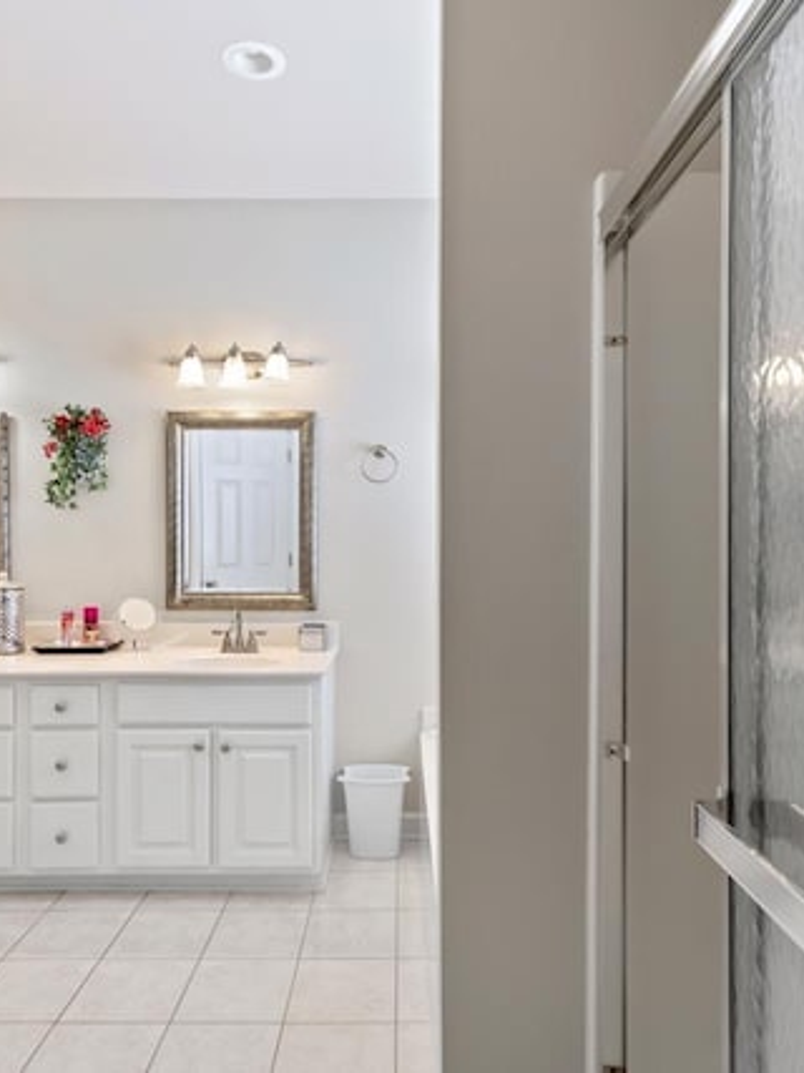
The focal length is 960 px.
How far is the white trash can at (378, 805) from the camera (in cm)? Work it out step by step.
Edges: (373, 763), (373, 859)
Physical size ≈ 37.4 cm
Size in pixels = 859 - 763 = 96 px
Depth = focal length × physical size / size in pixels = 960 × 37.4 / 96 = 374.0 cm
